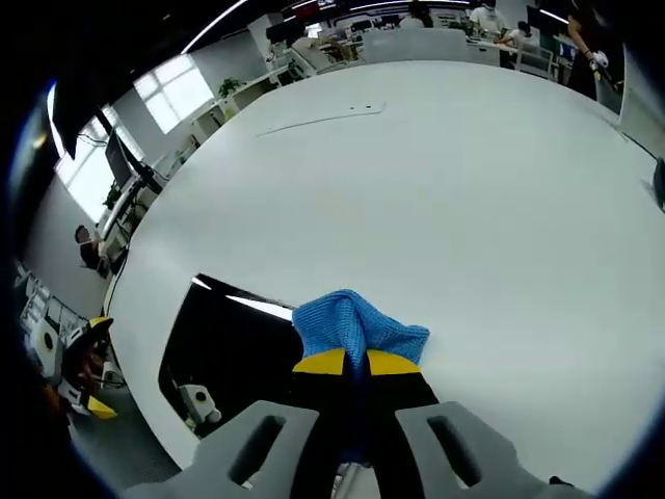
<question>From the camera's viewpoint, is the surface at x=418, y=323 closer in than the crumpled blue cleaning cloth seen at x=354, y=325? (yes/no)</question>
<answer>no</answer>
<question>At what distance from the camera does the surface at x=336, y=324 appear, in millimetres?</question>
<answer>around 118 mm</answer>
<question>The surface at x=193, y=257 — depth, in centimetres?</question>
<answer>around 24.7 cm</answer>
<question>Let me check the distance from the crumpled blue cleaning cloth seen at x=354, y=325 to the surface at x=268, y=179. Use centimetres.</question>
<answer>around 25.4 cm</answer>
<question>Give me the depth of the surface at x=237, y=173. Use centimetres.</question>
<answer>around 34.0 cm</answer>
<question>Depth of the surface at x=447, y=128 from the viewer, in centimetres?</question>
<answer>around 24.8 cm</answer>
